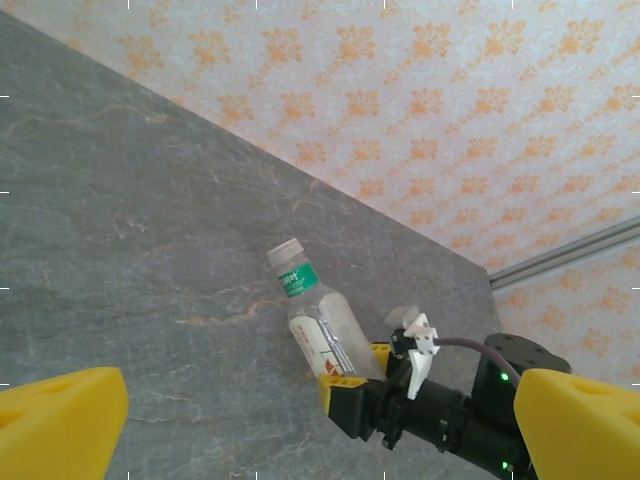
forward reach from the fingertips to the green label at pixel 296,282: 11.6 inches
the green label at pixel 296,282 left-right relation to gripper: left
